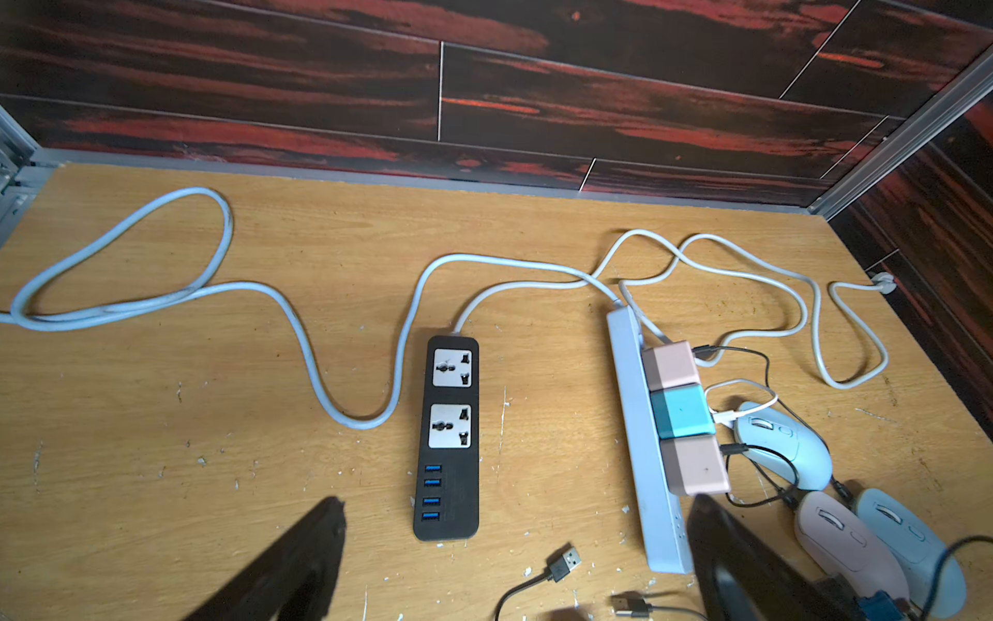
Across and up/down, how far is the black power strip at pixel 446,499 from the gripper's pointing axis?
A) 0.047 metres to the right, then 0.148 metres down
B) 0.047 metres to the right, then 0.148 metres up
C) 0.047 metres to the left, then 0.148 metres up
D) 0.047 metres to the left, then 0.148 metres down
D
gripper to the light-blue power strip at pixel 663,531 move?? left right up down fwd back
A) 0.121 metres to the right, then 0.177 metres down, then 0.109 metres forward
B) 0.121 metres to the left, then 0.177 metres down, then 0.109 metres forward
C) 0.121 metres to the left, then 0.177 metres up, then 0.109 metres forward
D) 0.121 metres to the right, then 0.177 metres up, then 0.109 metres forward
A
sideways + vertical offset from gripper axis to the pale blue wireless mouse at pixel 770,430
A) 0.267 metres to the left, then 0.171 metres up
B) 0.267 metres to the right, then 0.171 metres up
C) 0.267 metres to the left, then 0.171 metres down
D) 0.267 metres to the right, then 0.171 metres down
D
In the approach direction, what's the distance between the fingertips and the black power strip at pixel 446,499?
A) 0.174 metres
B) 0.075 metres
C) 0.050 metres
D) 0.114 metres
D
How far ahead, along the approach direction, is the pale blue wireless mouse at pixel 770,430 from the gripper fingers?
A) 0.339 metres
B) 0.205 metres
B
